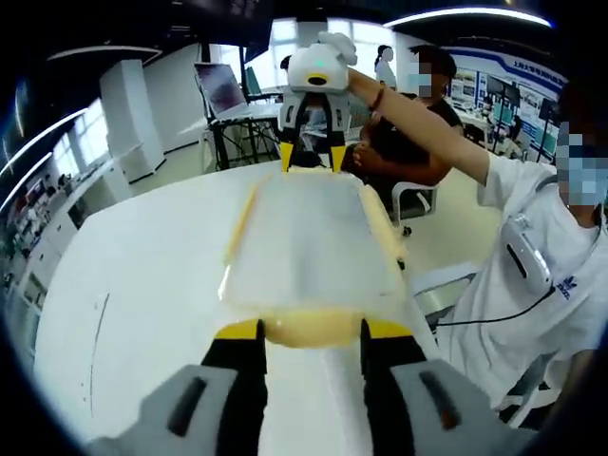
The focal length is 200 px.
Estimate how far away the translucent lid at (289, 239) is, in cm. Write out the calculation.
True size: about 13.0 cm
Endpoints: (233, 238), (380, 241)
Size in the image = sqrt((380 - 233)^2 + (241 - 238)^2) = 147 px
Depth = focal length * true size / size in the image = 200 * 13.0 / 147 = 17.7 cm
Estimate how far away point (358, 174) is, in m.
0.803
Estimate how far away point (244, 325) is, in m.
0.098
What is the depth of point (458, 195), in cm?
169.4
